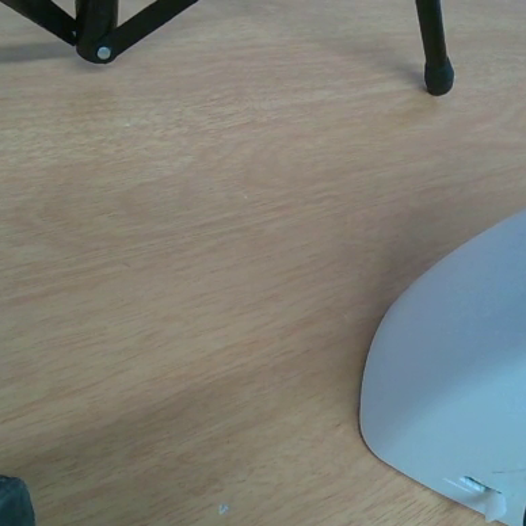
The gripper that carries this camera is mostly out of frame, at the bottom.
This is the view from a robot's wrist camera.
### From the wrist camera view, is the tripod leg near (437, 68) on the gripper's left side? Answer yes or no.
no

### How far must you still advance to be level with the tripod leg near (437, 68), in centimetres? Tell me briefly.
Something like 30.1 centimeters.

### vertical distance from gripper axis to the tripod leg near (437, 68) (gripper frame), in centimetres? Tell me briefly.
Estimate: 7.0 centimeters up.

